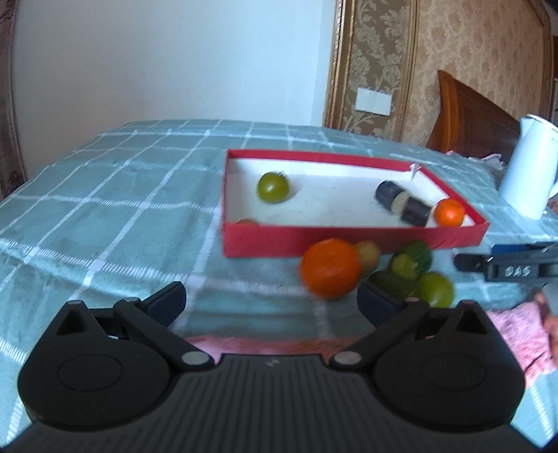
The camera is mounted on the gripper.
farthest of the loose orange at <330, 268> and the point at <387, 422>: The loose orange at <330, 268>
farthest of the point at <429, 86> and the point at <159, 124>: The point at <429, 86>
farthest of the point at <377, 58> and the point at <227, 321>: The point at <377, 58>
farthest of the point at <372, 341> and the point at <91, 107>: The point at <91, 107>
